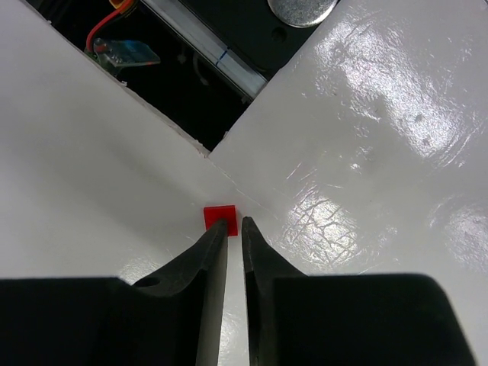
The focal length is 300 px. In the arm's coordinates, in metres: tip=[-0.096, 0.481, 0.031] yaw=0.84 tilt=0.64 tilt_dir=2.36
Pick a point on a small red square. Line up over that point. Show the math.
Small red square: at (212, 213)
Spot straight below the gripper: (234, 219)
Error right in the image ~ -0.012 m
Error up in the image ~ 0.003 m
Image right, in the arm's axes = (cos(yaw), sin(yaw)) = (cos(0.84), sin(0.84)) = (0.667, 0.745)
Image up, in the arm's axes = (-sin(yaw), cos(yaw)) = (-0.745, 0.667)
Move = error right * image right + error up * image up = -0.012 * (0.667, 0.745) + 0.003 * (-0.745, 0.667) = (-0.010, -0.007) m
New position = tip + move = (-0.096, 0.481) + (-0.010, -0.007) = (-0.106, 0.474) m
Distance to move = sqrt((-0.010)**2 + (-0.007)**2) = 0.012 m
Lined up already (within 0.02 m)? 0.012 < 0.02, so yes
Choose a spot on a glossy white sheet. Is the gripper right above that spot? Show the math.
Glossy white sheet: at (354, 162)
Spot straight below the gripper: (234, 219)
Error right in the image ~ 0.059 m
Error up in the image ~ 0.029 m
Image right, in the arm's axes = (cos(yaw), sin(yaw)) = (cos(0.84), sin(0.84)) = (0.667, 0.745)
Image up, in the arm's axes = (-sin(yaw), cos(yaw)) = (-0.745, 0.667)
Move = error right * image right + error up * image up = 0.059 * (0.667, 0.745) + 0.029 * (-0.745, 0.667) = (0.018, 0.063) m
New position = tip + move = (-0.096, 0.481) + (0.018, 0.063) = (-0.078, 0.544) m
Distance to move = sqrt(0.018**2 + 0.063**2) = 0.066 m
Lined up (within 0.02 m)? 0.066 >= 0.02, so no
